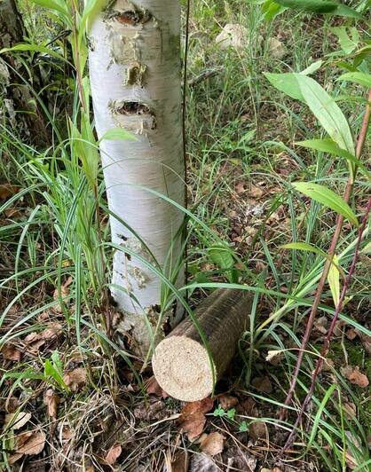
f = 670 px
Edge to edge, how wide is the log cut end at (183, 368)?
The log cut end at (183, 368): about 0.092 m.
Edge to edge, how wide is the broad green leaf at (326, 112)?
The broad green leaf at (326, 112): about 0.024 m.
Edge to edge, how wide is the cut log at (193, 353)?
The cut log at (193, 353): about 0.084 m.
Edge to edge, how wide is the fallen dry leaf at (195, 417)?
The fallen dry leaf at (195, 417): about 0.036 m.
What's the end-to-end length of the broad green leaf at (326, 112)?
It comes to about 0.095 m.
